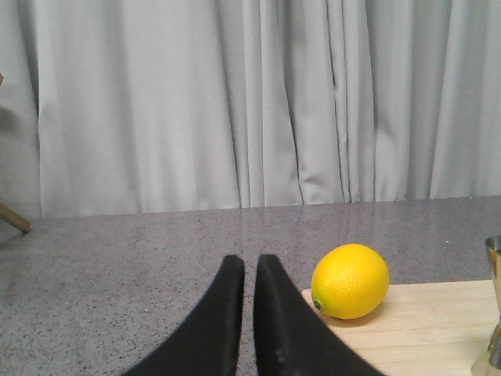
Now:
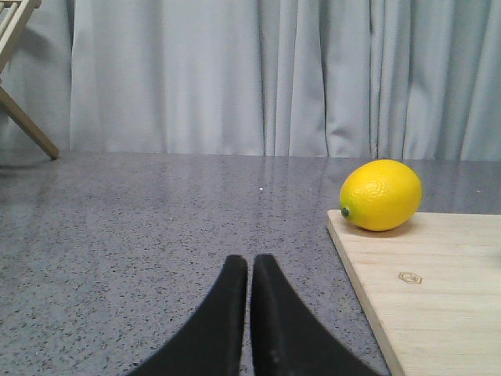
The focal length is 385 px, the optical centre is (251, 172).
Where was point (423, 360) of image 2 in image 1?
out of view
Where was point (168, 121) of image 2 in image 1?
[141, 180]
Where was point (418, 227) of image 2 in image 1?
[389, 307]
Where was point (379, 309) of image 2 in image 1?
out of view
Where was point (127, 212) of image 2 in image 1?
[102, 304]
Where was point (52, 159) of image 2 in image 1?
[23, 233]
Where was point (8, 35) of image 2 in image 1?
out of view
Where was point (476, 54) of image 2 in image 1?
[436, 98]
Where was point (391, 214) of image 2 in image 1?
[361, 305]
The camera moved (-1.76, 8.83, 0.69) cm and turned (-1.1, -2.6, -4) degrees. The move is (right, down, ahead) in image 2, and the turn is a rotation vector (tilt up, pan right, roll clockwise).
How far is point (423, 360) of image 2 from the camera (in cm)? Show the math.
Same point in image 1: out of view, so can't triangulate
Depth by eye ≈ 22.0 cm
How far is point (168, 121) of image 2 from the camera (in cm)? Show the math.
Same point in image 1: (141, 180)
Lens distortion: small
Corrected for the turn = (141, 180) rotated by (1.1, 2.6, 4) degrees = (160, 166)
Disparity in y = 166 - 121 = 45 px
Pixels from centre = 166 - 172 = -6 px
Depth = (focal length × move down - pixels from centre × move ahead) / disparity = (385 × 8.83 - (-6) × 0.69) / 45 = (3399.55 - (-4.14)) / 45 = 3403.69 / 45 = 75.6 cm
